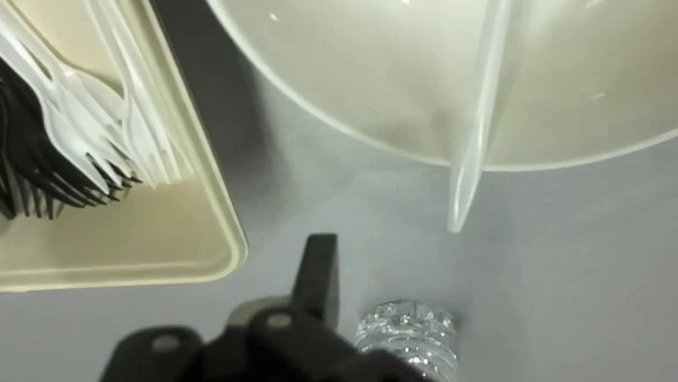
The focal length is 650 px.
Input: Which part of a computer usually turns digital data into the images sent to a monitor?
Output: The graphics processor (GPU)
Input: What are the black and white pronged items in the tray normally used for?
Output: They are normally used for picking up and eating food.
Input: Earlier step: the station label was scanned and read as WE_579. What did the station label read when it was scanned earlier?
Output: WE_579
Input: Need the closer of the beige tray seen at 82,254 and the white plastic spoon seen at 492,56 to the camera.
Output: The white plastic spoon.
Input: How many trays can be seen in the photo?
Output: There is one tray.
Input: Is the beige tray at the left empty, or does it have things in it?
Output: It has things in it.
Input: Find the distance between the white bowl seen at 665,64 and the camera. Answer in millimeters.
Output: Around 196 mm.
